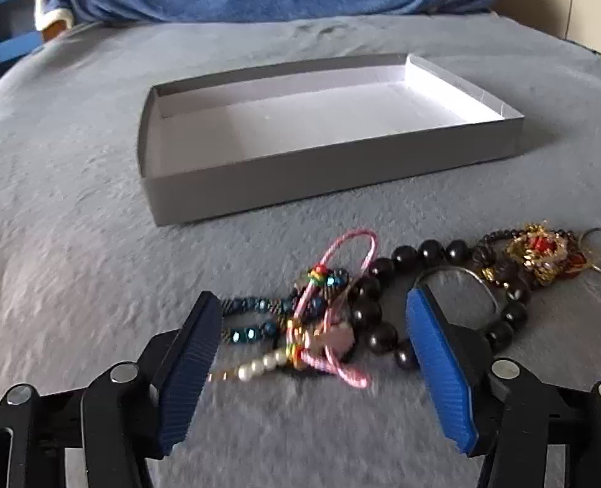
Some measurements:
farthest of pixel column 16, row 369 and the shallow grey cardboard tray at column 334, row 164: shallow grey cardboard tray at column 334, row 164
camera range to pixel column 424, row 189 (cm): 25.4
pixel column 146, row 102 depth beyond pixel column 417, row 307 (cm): 19.0
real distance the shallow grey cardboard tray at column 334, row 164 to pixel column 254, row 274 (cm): 8.6
